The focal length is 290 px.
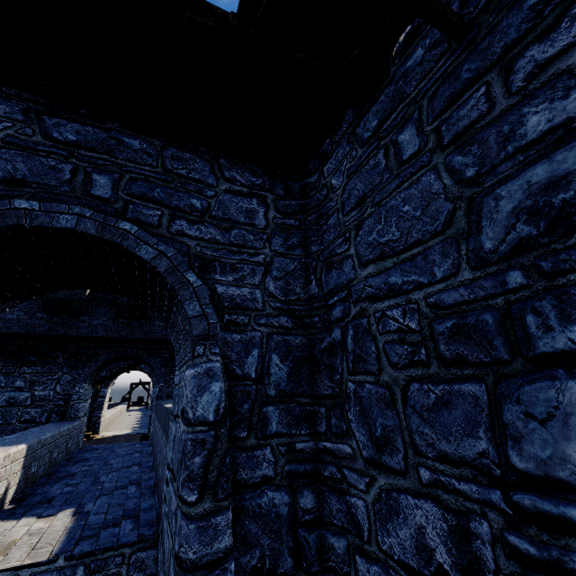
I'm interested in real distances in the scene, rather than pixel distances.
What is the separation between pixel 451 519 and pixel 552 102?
280 centimetres

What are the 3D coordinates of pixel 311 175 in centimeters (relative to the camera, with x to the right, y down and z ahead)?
(38, -179, 460)

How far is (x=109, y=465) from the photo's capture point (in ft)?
28.1

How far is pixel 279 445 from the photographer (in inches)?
133

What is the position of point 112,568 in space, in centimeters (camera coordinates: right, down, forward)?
(-239, 380, 390)

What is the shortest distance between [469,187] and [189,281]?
292cm

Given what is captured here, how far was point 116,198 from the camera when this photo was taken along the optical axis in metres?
3.48

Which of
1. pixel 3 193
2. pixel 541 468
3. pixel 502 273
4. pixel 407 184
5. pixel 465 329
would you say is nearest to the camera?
pixel 541 468

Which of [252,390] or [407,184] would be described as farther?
[252,390]

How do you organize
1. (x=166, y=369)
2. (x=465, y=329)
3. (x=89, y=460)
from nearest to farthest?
(x=465, y=329)
(x=89, y=460)
(x=166, y=369)

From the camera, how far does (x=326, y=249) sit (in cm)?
400

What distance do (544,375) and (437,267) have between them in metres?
1.00

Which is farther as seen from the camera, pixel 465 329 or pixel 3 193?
pixel 3 193

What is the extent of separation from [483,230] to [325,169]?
2765 mm

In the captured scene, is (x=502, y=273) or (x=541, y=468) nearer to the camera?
(x=541, y=468)

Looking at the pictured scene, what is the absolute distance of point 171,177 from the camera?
3.87 metres

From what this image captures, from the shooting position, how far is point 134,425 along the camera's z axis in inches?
969

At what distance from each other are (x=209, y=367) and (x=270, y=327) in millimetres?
980

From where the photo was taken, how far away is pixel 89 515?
16.7ft

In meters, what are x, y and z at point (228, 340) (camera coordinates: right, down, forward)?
(-0.73, 0.64, 3.51)

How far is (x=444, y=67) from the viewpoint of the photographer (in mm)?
2529

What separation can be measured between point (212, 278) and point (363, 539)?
3.16 metres

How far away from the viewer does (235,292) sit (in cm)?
375
